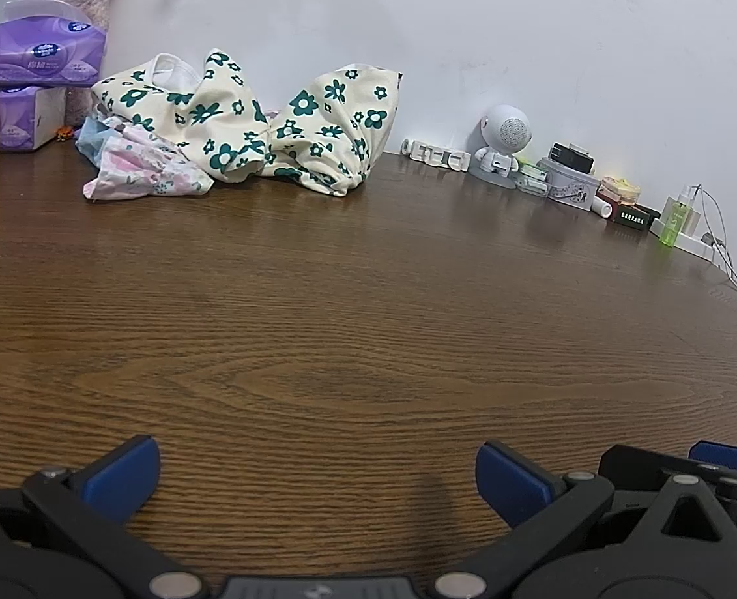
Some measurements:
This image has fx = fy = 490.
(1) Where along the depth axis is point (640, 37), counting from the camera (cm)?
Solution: 72.1 centimeters
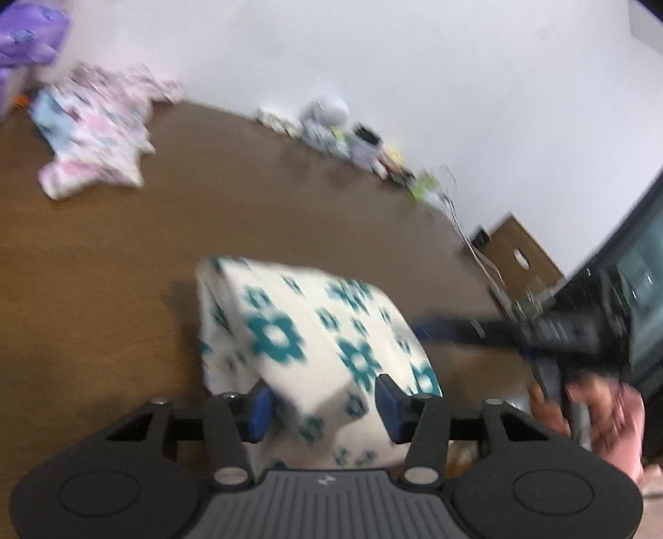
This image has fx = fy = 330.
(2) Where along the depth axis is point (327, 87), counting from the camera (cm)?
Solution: 67.7 centimeters
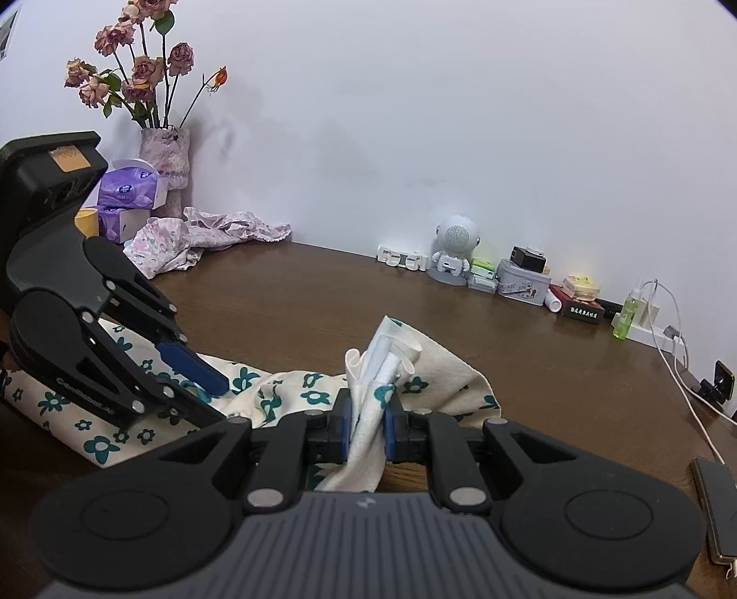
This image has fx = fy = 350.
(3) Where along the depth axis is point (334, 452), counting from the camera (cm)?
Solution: 8.8 centimeters
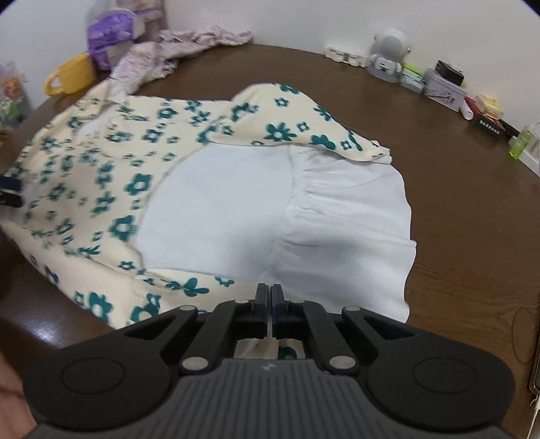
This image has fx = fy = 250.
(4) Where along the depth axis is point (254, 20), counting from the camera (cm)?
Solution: 47.9 centimeters
